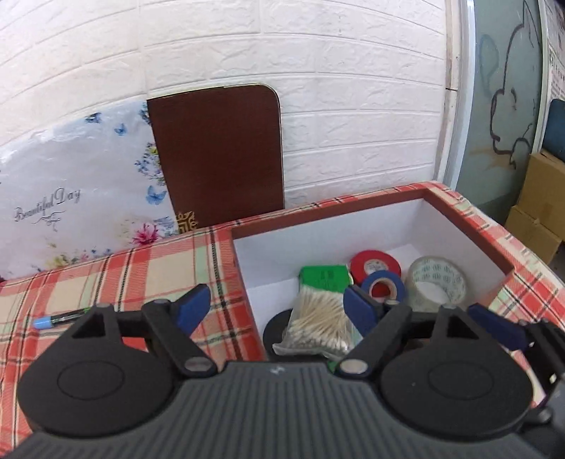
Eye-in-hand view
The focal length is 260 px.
From the camera's viewpoint, the closer of the brown-rimmed box at (469, 226) and the red tape roll at (374, 263) is the brown-rimmed box.
Of the green packet at (323, 277) and the black roll at (277, 328), the more remote from the camera is the green packet.
Measured from the camera, the closer of the brown board at (219, 155) and the blue tape roll at (382, 288) is the blue tape roll.
The blue tape roll at (382, 288) and the brown board at (219, 155) are 30 cm apart.
